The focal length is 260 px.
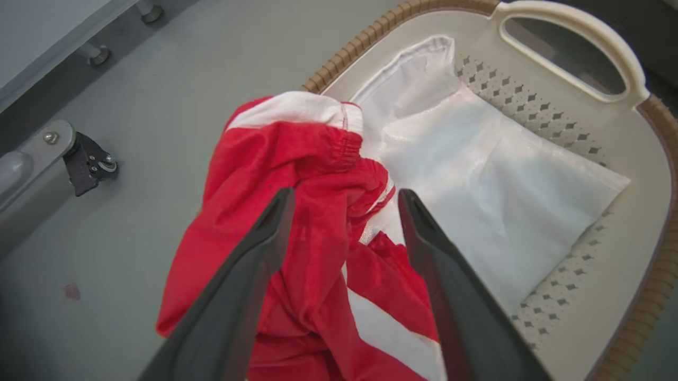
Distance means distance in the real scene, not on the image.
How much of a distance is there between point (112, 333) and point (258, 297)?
1.189ft

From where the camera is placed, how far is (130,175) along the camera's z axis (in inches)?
13.25

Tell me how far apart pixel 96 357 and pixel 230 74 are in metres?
0.394

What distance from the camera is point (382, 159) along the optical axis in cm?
26.3

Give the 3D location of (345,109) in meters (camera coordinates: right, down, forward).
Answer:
(0.003, -0.045, 0.158)

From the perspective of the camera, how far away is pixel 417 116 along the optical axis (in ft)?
0.866

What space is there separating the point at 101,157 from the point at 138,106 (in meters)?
0.096

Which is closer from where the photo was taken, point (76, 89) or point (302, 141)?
point (302, 141)

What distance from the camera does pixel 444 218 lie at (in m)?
0.244

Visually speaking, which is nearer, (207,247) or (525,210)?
(207,247)

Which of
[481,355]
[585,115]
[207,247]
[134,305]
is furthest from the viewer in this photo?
[134,305]

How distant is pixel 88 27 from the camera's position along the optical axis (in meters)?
0.312

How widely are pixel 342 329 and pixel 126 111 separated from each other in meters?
0.419

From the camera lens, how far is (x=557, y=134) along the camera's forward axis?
0.726ft

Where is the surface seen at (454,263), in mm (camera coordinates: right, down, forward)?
(32, 23, 72)

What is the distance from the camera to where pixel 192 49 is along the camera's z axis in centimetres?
37.9

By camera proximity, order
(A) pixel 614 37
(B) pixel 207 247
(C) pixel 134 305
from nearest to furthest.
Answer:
(B) pixel 207 247
(A) pixel 614 37
(C) pixel 134 305

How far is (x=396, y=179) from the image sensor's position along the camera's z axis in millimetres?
258

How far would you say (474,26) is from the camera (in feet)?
0.656

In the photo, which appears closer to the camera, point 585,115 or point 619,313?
point 619,313

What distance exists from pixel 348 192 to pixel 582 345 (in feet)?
0.541

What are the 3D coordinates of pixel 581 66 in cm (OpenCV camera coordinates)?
(32.3, -15.4, 33.1)

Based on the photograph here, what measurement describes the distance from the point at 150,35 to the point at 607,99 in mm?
562
